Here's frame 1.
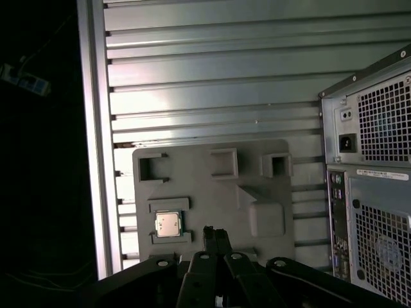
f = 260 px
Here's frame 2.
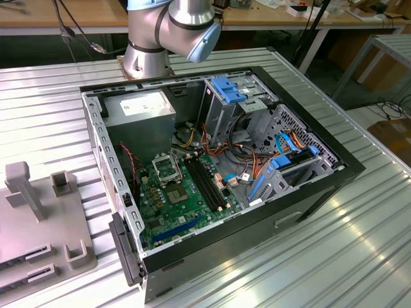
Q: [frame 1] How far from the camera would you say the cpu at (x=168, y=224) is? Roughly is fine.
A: about 343mm
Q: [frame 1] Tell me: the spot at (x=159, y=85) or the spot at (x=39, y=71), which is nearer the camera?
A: the spot at (x=159, y=85)
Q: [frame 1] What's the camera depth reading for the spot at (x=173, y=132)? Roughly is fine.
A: about 363mm
